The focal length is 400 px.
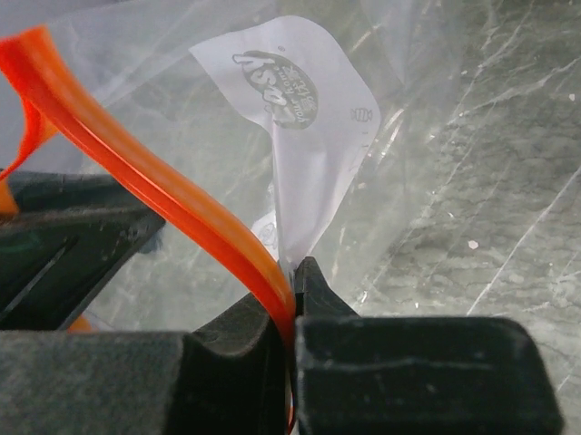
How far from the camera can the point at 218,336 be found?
76 mm

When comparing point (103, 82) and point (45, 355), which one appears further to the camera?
point (103, 82)

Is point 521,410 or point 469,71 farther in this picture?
point 469,71

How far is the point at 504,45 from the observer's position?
0.308 meters

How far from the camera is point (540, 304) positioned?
0.275m

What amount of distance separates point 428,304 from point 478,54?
21.3cm

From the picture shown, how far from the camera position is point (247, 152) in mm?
457

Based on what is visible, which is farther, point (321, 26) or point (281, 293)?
point (321, 26)

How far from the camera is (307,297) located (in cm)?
9.8

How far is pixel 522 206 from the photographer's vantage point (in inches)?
11.37

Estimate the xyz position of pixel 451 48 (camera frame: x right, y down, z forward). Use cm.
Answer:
(14.1, -14.8, 33.3)

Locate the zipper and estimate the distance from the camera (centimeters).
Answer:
(148, 181), 9.1 centimeters

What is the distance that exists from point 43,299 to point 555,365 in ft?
1.033

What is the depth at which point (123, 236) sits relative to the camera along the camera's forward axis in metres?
0.182

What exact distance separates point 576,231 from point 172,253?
1.410ft

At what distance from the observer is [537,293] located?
0.907ft

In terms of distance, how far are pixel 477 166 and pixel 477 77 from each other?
76 mm

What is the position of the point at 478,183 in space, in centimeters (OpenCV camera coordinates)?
(15.2, -2.7, 30.9)
